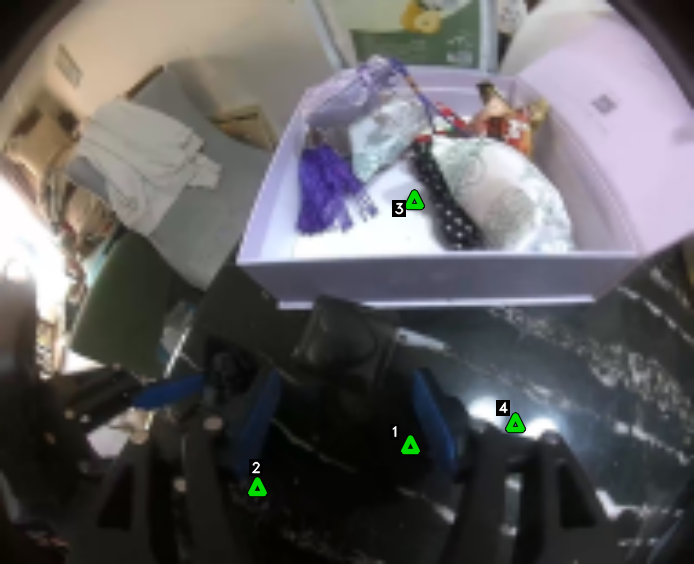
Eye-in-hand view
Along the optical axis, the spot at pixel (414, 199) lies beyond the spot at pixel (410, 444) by 7.6 centimetres.
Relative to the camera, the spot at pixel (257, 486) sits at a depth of 13.1 centimetres.
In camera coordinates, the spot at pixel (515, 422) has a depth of 12.1 centimetres.
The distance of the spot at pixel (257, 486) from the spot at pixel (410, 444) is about 10.1 centimetres.
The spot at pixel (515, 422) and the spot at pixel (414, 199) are 18.3 centimetres apart.
